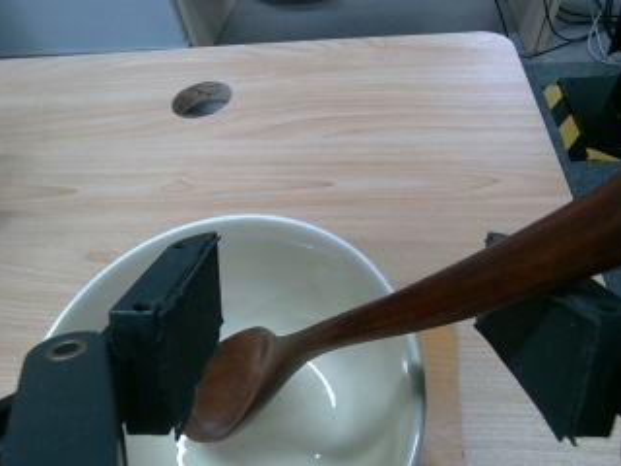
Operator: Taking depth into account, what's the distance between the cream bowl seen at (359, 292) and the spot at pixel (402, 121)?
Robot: 181 mm.
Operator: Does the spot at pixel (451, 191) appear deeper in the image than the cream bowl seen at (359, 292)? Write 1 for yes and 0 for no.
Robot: 1
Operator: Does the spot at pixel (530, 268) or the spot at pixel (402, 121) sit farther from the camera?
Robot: The spot at pixel (402, 121).
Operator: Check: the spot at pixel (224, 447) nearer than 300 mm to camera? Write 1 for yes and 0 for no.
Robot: 1
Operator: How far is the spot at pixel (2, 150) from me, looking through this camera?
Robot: 328 mm.
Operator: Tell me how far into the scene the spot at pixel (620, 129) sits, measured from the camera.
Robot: 1070 mm.
